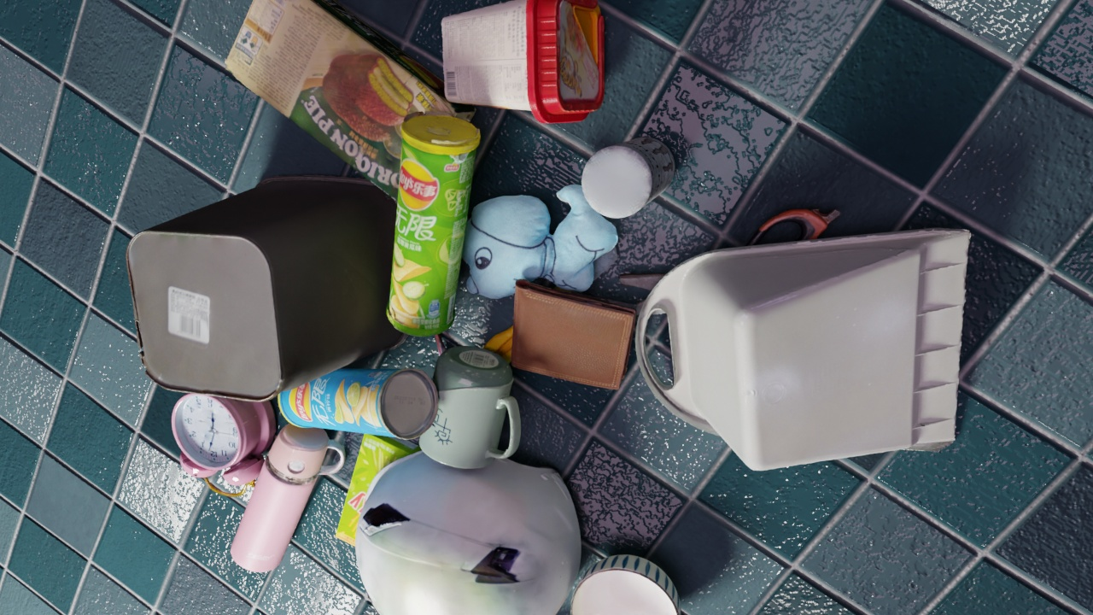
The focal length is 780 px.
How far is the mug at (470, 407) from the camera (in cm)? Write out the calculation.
Edges: (470, 346), (470, 469)
Physical size across the line of sight ≈ 12.7 cm
Size in the image = 469 - 346 = 123 px
Distance from the camera = focal length * physical size / size in the image = 780 * 12.7 / 123 = 80.5 cm
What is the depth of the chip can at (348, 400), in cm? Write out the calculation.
Edges: (278, 404), (437, 404)
Physical size across the line of sight ≈ 16.9 cm
Size in the image = 437 - 278 = 159 px
Distance from the camera = focal length * physical size / size in the image = 780 * 16.9 / 159 = 82.9 cm
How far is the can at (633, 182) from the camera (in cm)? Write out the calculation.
Edges: (581, 176), (673, 176)
Physical size across the line of sight ≈ 8.1 cm
Size in the image = 673 - 581 = 92 px
Distance from the camera = focal length * physical size / size in the image = 780 * 8.1 / 92 = 68.7 cm
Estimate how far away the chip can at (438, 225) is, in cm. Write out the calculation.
Edges: (441, 114), (423, 336)
Physical size across the line of sight ≈ 21.7 cm
Size in the image = sqrt((441 - 423)^2 + (336 - 114)^2) = 223 px
Distance from the camera = focal length * physical size / size in the image = 780 * 21.7 / 223 = 75.9 cm
